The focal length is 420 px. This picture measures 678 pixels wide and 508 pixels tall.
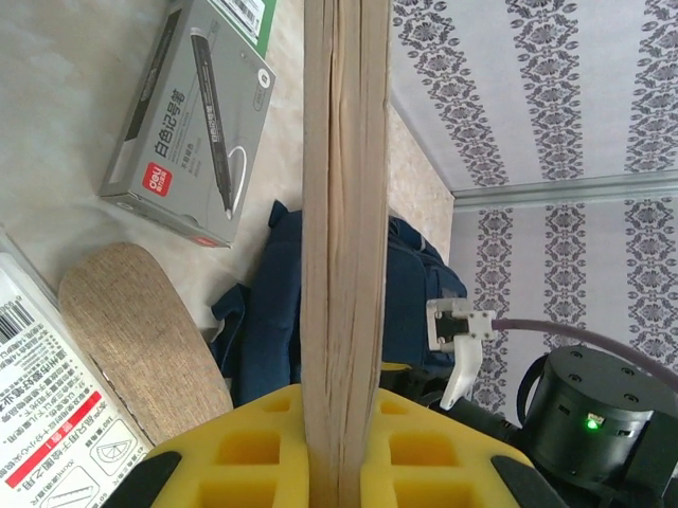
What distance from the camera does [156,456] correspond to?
2.44 inches

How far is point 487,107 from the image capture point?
653 millimetres

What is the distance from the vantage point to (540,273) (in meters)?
0.815

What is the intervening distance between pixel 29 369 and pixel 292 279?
0.170 m

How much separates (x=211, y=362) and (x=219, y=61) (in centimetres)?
20.2

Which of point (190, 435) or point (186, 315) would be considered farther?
point (186, 315)

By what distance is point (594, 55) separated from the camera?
52.8cm

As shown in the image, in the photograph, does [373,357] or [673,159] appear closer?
[373,357]

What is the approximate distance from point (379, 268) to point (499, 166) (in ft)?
2.724

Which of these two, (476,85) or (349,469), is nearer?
(349,469)

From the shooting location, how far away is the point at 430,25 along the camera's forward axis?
52.1cm

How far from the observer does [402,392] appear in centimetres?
32.2

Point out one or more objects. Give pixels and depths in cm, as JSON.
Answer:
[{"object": "grey marker box", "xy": [191, 123], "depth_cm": 25.9}, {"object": "red label", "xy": [53, 439], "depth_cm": 21.4}]

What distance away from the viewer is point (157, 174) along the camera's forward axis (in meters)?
0.238

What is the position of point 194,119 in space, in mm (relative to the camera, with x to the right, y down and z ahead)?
(-87, -87, 261)

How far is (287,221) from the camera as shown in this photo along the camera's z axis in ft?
1.218

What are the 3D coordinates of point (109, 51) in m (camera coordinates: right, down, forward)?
(-0.135, -0.126, 0.251)

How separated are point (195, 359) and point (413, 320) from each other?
26.2cm
